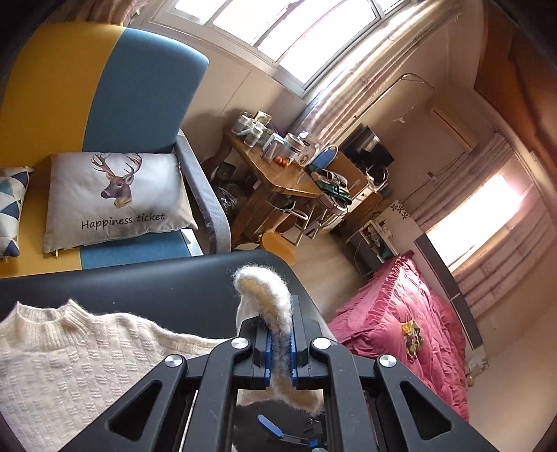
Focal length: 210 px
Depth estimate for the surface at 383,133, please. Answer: Estimated at 204.4 cm.
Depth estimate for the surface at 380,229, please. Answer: Estimated at 240.8 cm.
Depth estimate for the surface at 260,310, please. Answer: Estimated at 9.4 cm.
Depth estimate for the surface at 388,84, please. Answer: Estimated at 113.7 cm.
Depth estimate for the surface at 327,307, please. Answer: Estimated at 157.4 cm.
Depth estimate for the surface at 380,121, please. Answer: Estimated at 181.6 cm.
